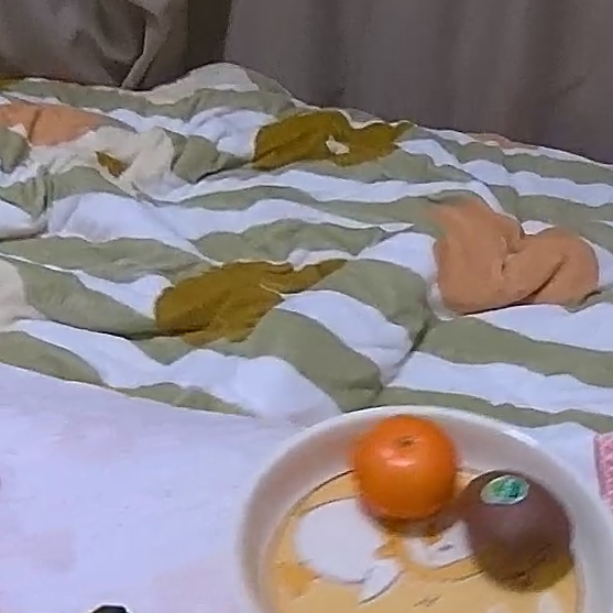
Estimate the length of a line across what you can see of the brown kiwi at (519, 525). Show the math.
Physical size ≈ 5.2 cm
Edges: (469, 549), (562, 506)
Size in pixels = √((562 − 469)² + (549 − 506)²) = 102 px
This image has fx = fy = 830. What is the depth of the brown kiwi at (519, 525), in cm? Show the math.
Distance = focal length × physical size / size in pixels = 830 × 5.2 / 102 = 42.3 cm
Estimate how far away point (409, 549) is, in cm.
43.5
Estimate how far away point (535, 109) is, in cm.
142.2
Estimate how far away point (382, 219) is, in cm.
106.1
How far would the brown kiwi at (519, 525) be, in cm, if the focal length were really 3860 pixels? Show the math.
Distance = focal length × physical size / size in pixels = 3860 × 5.2 / 102 = 196.8 cm
